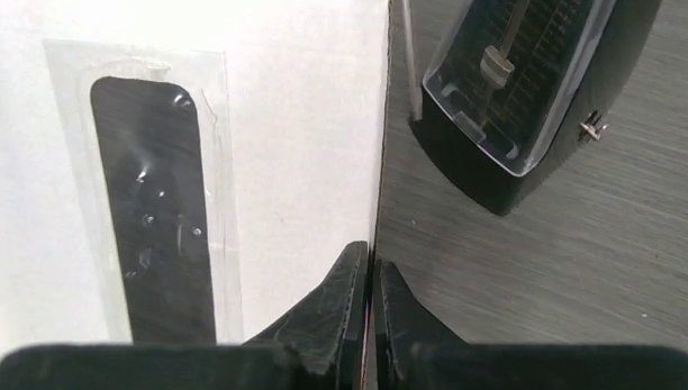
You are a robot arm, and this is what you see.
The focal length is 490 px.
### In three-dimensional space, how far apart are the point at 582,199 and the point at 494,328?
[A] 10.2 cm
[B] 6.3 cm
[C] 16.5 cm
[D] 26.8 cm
[A]

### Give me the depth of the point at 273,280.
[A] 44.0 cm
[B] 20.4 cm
[B]

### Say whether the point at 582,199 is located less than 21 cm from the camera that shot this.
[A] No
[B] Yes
[A]

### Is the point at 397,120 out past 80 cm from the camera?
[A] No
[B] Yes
[A]

